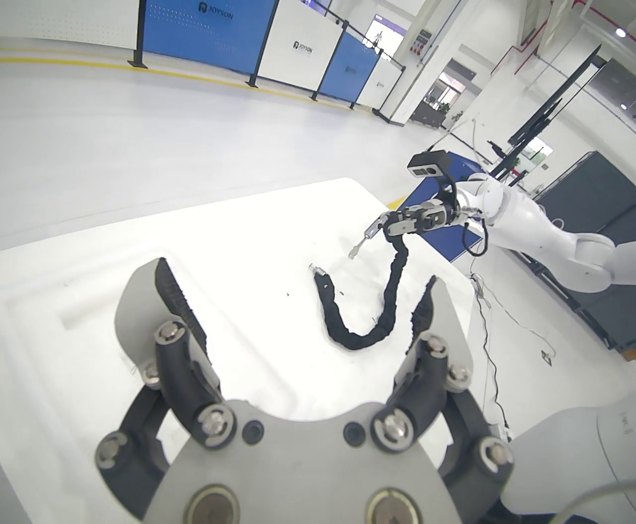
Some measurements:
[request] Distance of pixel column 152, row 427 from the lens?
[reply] ~7.3 cm
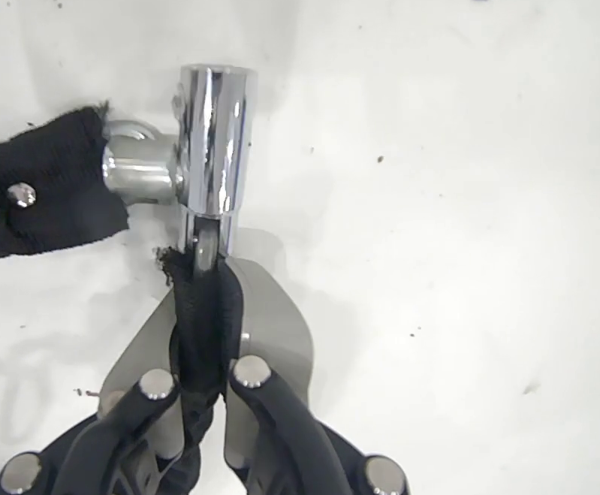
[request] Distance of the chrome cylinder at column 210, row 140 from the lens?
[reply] ~8.2 cm
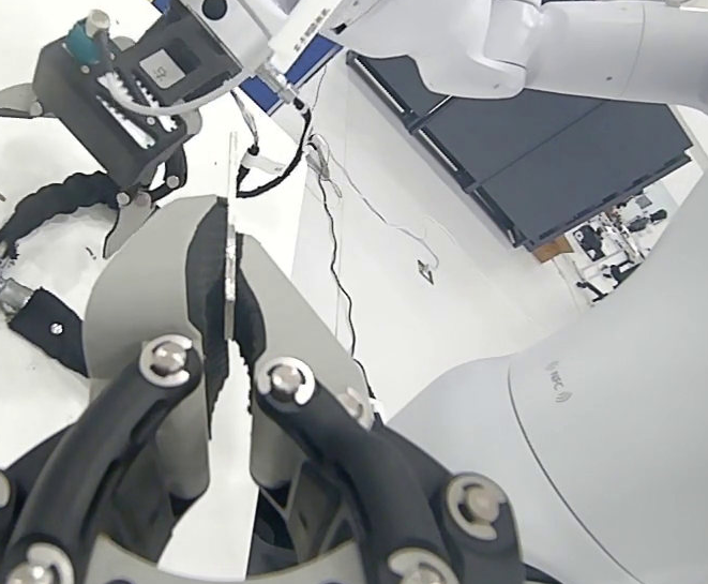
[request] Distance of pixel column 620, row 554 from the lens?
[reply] ~40.8 cm
